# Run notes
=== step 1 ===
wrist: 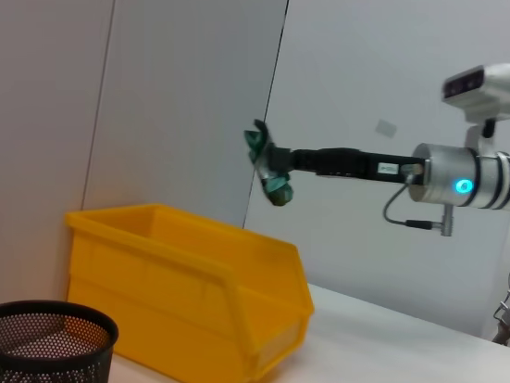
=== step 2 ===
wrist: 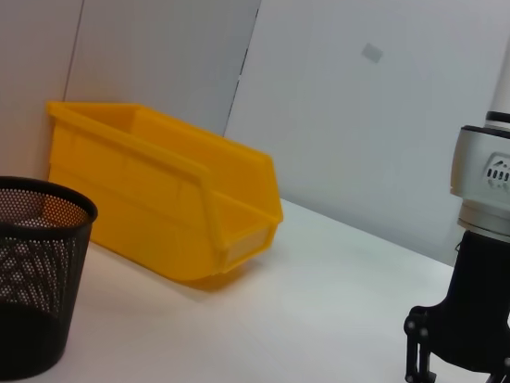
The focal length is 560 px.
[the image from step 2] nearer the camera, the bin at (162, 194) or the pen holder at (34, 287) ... The pen holder
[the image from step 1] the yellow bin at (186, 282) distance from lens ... 0.485 metres
